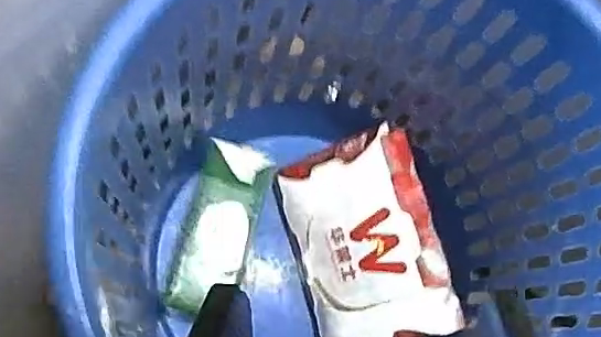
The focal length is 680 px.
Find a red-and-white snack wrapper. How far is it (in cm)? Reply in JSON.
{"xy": [372, 262], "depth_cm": 42.4}
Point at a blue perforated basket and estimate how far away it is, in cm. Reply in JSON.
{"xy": [304, 23], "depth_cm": 33.6}
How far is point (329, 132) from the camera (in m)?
0.456
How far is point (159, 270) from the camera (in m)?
0.392
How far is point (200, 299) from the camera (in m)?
0.382
